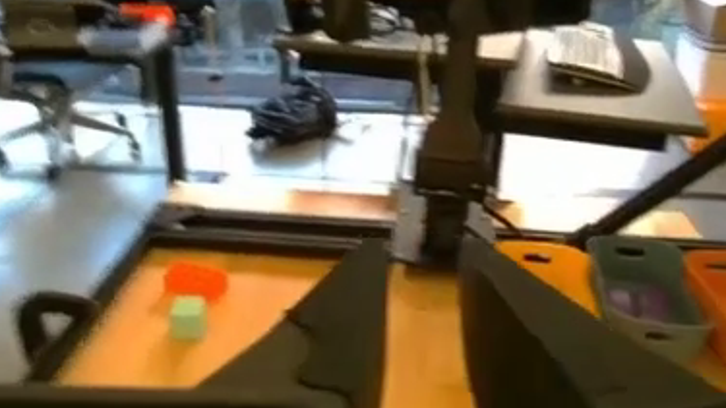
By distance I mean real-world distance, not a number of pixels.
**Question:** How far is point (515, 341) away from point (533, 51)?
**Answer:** approximately 55.3 inches

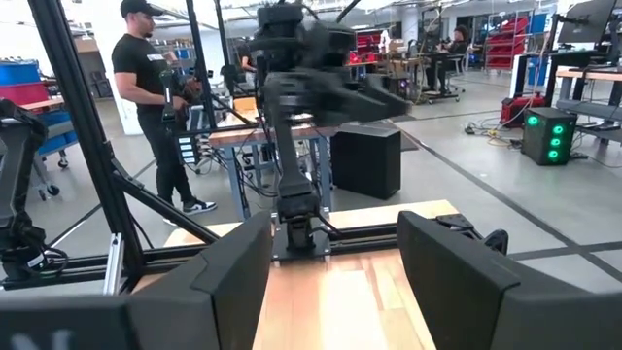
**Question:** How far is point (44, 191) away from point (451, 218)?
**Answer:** approximately 165.2 inches

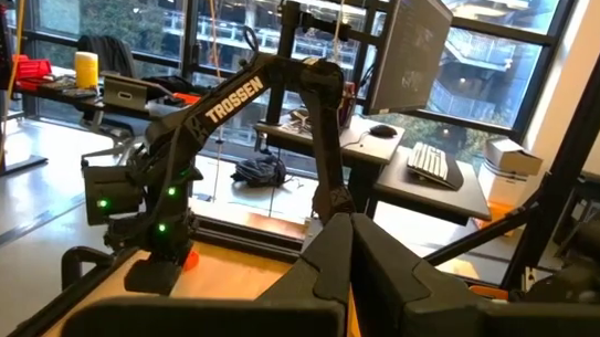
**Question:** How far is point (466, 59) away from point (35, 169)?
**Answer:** approximately 150.1 inches

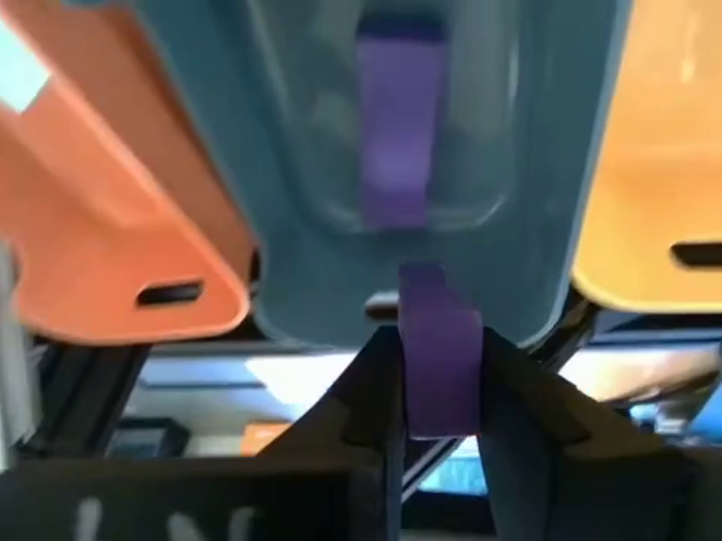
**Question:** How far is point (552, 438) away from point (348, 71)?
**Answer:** approximately 5.1 inches

